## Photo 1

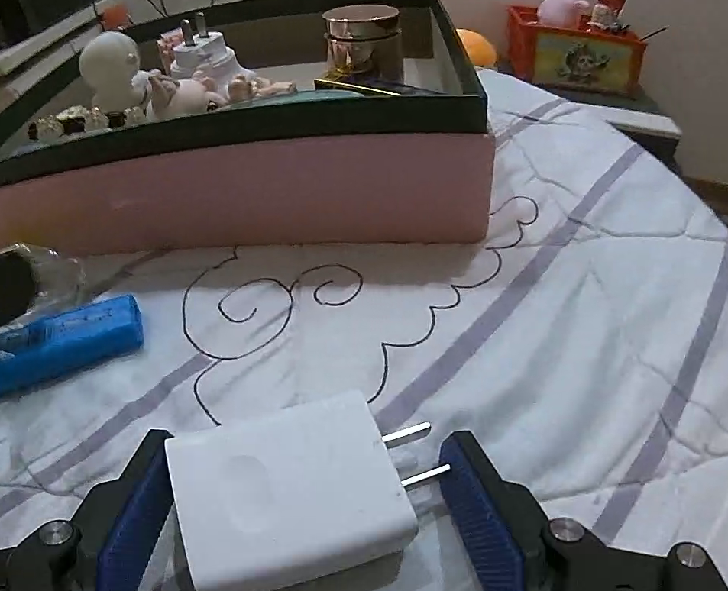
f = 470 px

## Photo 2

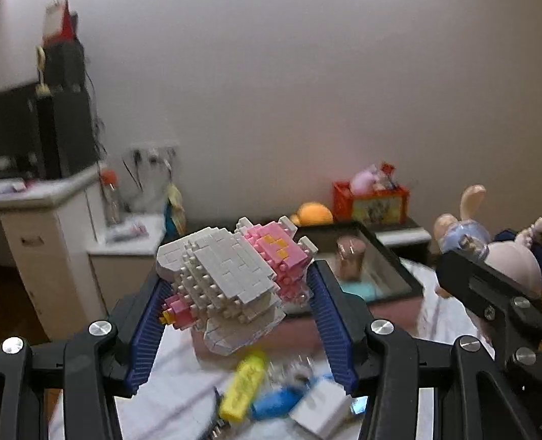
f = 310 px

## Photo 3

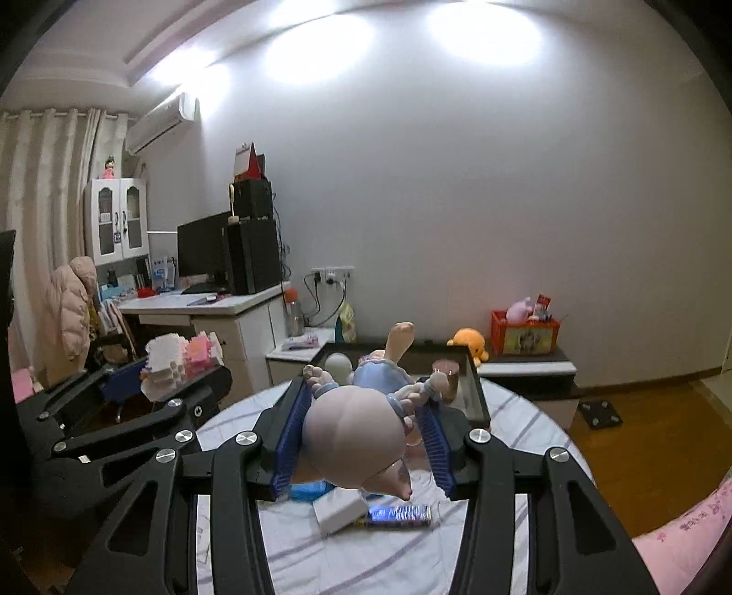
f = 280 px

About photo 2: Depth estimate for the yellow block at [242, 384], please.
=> about 27.3 cm
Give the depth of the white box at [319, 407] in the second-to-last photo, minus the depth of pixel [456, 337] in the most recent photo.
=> -94.6 cm
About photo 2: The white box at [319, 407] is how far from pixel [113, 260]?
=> about 111.4 cm
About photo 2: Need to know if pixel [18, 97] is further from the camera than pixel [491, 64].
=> no
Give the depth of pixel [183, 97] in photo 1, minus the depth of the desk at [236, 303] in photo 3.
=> -96.2 cm
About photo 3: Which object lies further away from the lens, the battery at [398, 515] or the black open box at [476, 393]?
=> the black open box
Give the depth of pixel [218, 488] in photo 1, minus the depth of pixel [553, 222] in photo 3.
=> -105.8 cm
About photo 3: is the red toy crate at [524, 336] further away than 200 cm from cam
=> no
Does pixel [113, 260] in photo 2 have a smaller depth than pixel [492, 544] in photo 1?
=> no
